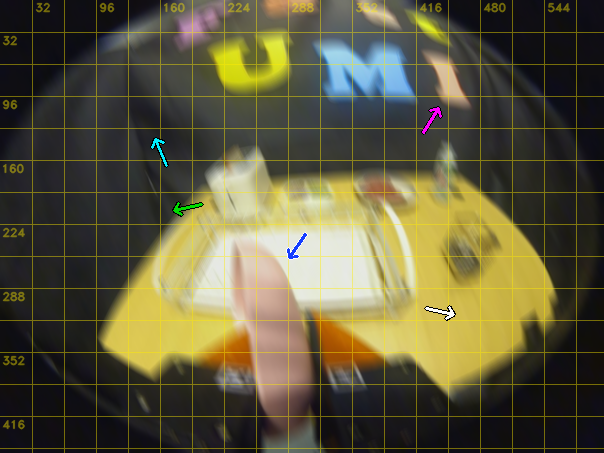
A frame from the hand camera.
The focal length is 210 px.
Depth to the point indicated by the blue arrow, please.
43.2 centimeters
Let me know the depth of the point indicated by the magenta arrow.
57.7 centimeters
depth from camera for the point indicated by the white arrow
24.5 centimeters
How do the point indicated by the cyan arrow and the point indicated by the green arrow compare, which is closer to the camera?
the point indicated by the cyan arrow
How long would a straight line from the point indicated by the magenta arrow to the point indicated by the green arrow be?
140.3 centimeters
